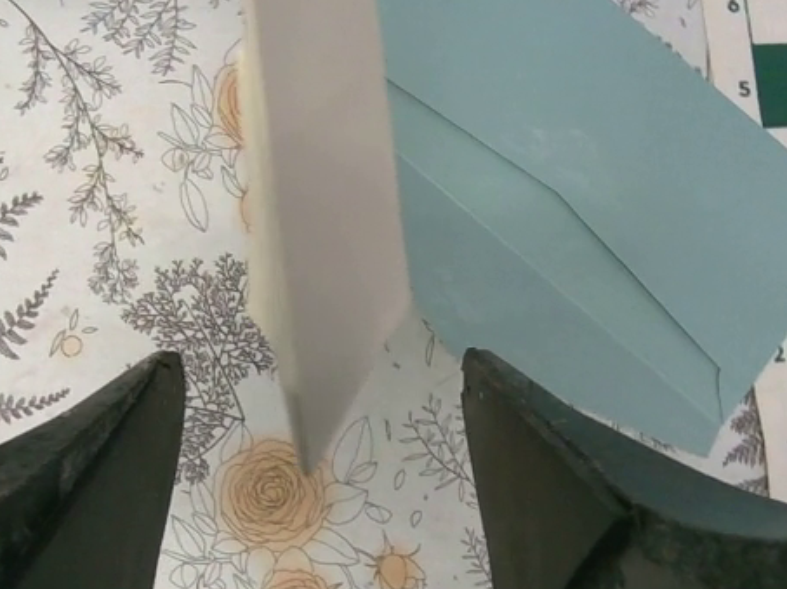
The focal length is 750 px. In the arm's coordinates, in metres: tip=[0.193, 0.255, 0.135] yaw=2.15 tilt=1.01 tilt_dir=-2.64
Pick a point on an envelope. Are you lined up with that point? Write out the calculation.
Envelope: pixel (628, 233)
Going straight down, the gripper lands at: (319, 368)
Error right in the image ≈ 0.140 m
Error up in the image ≈ 0.054 m
Image right, in the arm's axes = (cos(yaw), sin(yaw)) = (cos(2.15), sin(2.15)) = (-0.547, 0.837)
Image up, in the arm's axes = (-sin(yaw), cos(yaw)) = (-0.837, -0.547)
Move = error right × image right + error up × image up = 0.140 × (-0.547, 0.837) + 0.054 × (-0.837, -0.547) = (-0.122, 0.088) m
Goal = tip + move = (0.193, 0.255) + (-0.122, 0.088) = (0.071, 0.343) m
Distance to move = √((-0.122)² + 0.088²) = 0.150 m
Lined up (within 0.02 m)? 0.150 ≥ 0.02, so no
